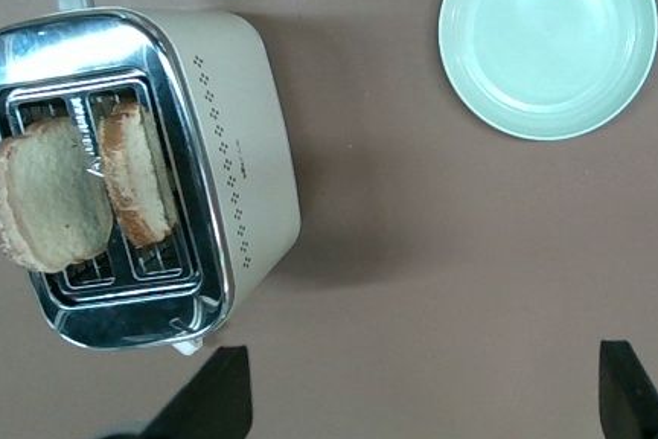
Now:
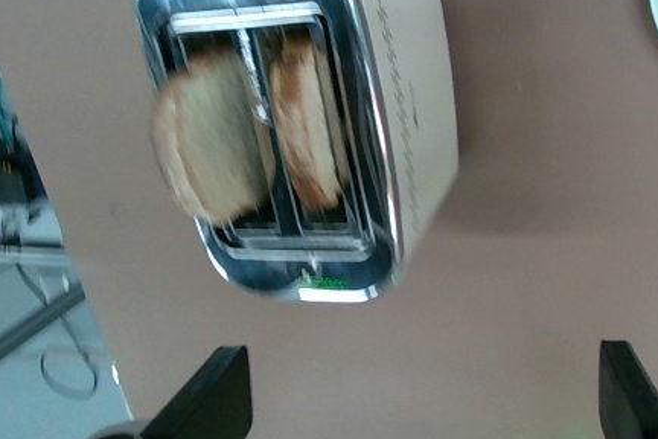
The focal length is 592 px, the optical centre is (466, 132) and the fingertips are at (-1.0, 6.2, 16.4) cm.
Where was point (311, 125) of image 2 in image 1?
[136, 169]
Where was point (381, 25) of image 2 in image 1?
[202, 86]
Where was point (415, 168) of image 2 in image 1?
[243, 211]
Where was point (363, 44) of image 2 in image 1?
[182, 100]
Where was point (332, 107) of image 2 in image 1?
[159, 158]
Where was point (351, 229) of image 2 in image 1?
[182, 269]
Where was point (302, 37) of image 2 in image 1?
[129, 98]
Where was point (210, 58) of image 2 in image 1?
[47, 125]
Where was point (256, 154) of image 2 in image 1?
[92, 209]
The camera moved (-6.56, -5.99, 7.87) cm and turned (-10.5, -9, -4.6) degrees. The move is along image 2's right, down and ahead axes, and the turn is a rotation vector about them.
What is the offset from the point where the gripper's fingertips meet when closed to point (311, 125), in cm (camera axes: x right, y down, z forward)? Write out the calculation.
In image 1: (136, 169)
Lens distortion: small
With the camera's turn undone = (136, 169) rotated by (10.5, 9, 4.6) degrees = (249, 40)
Shift in y = 40 - 125 = -85 px
Pixels from centre = 40 - 132 = -92 px
Depth = (focal length * move down - pixels from centre * move ahead) / shift = (592 * (-5.99) - (-92) * 7.87) / (-85) = (-3546.08 - (-724.04)) / (-85) = -2822.04 / (-85) = 33.2 cm
Right of the camera = (x - centre x) * depth / focal length = (311 - 466) * 33.2 / 592 = -8.7 cm
Down from the camera = (y - centre y) * depth / focal length = (125 - 132) * 33.2 / 592 = -0.4 cm
Offset = (right, down, depth) - fingertips = (-8.7, -0.4, 33.2) - (-1.0, 6.2, 16.4) = (-7.7, -6.6, 16.8) cm
Would closing now pinch that exact spot? no
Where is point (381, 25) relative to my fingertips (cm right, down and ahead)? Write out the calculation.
In image 1: (202, 86)
Lens distortion: small
With the camera's turn undone = (202, 86) rotated by (10.5, 9, 4.6) degrees = (309, -38)
Shift in x = 309 - 381 = -72 px
Pixels from centre = 309 - 466 = -157 px
Depth = (focal length * move right - pixels from centre * move ahead) / shift = (592 * (-6.56) - (-157) * 7.87) / (-72) = (-3883.52 - (-1235.59)) / (-72) = -2647.93 / (-72) = 36.8 cm
Right of the camera = (x - centre x) * depth / focal length = (381 - 466) * 36.8 / 592 = -5.3 cm
Down from the camera = (y - centre y) * depth / focal length = (25 - 132) * 36.8 / 592 = -6.7 cm
Offset = (right, down, depth) - fingertips = (-5.3, -6.7, 36.8) - (-1.0, 6.2, 16.4) = (-4.3, -12.9, 20.4) cm
Would closing now pinch that exact spot? no
